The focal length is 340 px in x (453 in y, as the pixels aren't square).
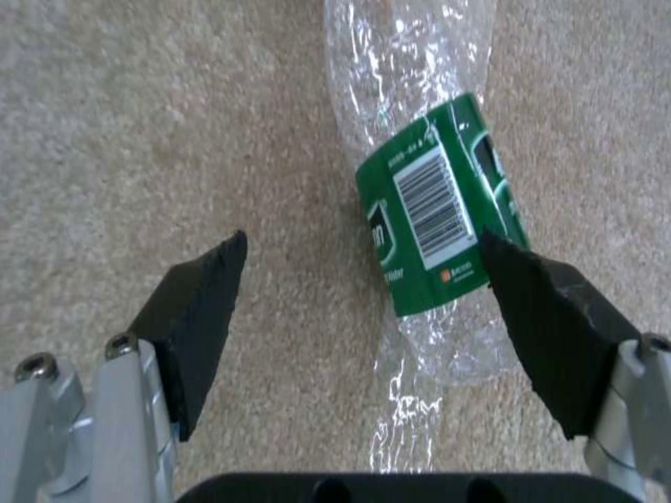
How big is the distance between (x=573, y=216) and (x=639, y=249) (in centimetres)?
6.3

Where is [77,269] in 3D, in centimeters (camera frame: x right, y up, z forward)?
(-12.0, -0.7, 15.7)

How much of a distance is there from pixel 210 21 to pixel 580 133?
253 mm

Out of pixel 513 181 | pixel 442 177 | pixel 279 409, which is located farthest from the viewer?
pixel 513 181

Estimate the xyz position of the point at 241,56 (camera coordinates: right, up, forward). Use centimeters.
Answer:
(-5.1, 7.9, 18.4)

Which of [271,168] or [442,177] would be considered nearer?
[442,177]

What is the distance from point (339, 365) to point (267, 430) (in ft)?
0.15

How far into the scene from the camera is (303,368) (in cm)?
18.0

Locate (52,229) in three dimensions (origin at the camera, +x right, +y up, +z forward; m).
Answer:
(-0.130, 0.007, 0.156)

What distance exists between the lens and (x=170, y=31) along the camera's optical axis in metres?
0.18

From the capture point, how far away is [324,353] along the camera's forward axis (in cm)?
18.3

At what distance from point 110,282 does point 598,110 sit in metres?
0.33

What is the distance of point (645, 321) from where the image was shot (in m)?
0.25

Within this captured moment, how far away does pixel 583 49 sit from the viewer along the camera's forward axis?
0.25m

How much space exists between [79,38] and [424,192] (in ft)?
0.57

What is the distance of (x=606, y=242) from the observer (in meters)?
0.24

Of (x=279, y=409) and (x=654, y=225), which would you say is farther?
(x=654, y=225)

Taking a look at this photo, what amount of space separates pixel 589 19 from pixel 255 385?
1.000 feet

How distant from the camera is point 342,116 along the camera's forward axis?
18.5 cm

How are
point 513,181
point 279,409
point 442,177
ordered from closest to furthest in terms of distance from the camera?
point 442,177 → point 279,409 → point 513,181

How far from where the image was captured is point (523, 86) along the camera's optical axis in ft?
0.76

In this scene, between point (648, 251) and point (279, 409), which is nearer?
point (279, 409)

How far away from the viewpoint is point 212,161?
0.579ft
